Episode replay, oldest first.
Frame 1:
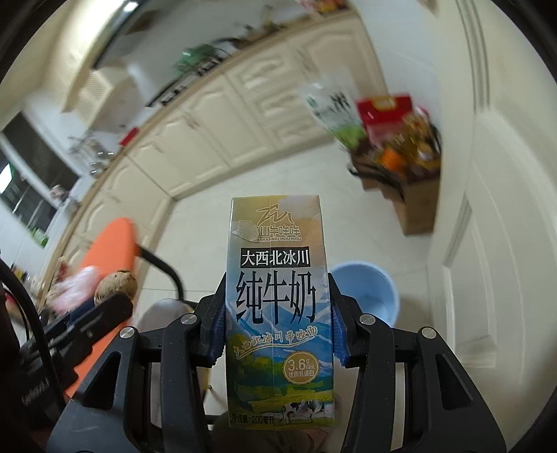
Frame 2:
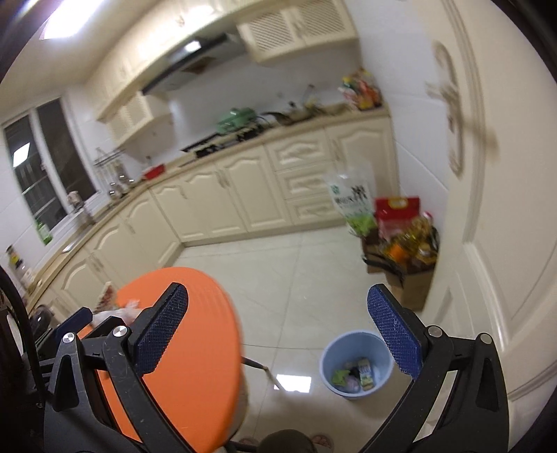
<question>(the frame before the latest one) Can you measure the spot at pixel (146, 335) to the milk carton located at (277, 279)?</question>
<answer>about 2.5 inches</answer>
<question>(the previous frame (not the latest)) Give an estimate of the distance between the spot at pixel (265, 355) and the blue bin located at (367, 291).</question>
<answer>about 25.2 inches</answer>
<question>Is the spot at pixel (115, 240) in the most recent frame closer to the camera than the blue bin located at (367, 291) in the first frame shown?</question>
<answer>no</answer>
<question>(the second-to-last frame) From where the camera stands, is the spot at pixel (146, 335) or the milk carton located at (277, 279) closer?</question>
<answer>the spot at pixel (146, 335)</answer>
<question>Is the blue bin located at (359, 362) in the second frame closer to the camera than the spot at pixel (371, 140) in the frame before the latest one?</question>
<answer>yes</answer>
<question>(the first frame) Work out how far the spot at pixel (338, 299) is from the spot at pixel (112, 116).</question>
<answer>about 109.8 inches</answer>
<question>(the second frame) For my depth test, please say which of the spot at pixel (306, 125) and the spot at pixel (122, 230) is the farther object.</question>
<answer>the spot at pixel (122, 230)</answer>
